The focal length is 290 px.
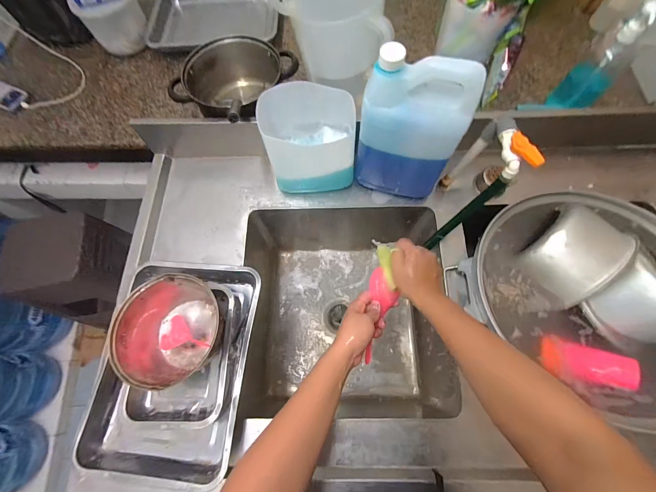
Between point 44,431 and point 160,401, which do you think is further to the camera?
point 44,431

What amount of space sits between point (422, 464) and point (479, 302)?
1.031 ft

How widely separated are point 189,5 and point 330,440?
1.288m

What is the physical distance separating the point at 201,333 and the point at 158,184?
1.316 ft

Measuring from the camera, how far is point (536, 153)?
1.471 feet

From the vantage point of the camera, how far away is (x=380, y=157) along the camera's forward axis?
0.605 metres

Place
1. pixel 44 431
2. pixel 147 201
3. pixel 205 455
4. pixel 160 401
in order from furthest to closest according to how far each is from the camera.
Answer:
pixel 44 431
pixel 147 201
pixel 160 401
pixel 205 455

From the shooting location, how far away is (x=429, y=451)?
1.728 feet

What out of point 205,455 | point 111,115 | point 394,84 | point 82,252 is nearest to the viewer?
point 394,84

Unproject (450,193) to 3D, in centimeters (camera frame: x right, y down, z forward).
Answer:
(31.1, -13.2, 74.2)

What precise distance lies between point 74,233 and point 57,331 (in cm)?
66.7

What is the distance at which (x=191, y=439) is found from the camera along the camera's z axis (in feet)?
1.800

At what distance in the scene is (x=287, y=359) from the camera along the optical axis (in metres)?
0.884

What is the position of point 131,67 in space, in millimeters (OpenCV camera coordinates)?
(-578, -527, 862)

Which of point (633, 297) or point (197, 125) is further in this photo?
point (197, 125)

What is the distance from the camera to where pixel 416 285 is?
0.519 metres

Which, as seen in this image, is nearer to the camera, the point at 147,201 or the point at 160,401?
the point at 160,401

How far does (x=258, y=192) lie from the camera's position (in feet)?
2.452

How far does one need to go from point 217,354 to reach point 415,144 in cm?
57.2

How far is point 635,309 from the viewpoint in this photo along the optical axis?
544 mm

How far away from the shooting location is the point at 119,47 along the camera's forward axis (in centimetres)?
85.7

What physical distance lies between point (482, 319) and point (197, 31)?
1.190m

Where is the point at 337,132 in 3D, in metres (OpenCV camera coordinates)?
(0.022, -0.258, 0.667)
